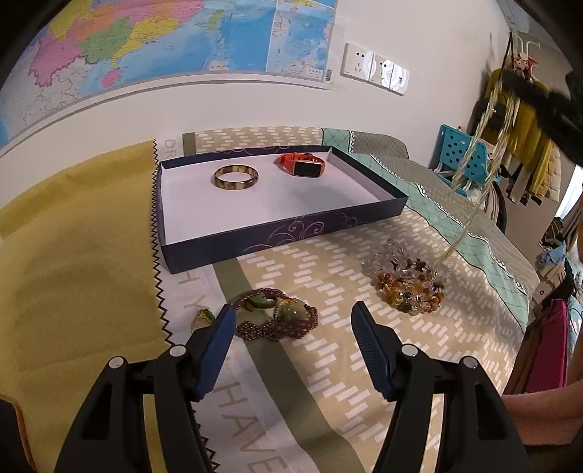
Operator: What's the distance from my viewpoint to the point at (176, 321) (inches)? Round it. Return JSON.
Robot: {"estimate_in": 5}
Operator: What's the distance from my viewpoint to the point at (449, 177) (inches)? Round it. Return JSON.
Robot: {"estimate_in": 29}
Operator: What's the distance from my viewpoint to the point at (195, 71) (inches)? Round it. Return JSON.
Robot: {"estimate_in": 10}
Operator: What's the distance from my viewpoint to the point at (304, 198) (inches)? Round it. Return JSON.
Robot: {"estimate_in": 11}
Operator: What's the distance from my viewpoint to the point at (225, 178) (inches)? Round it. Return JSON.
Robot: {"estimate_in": 11}
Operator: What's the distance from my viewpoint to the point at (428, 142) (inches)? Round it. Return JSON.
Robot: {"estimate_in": 27}
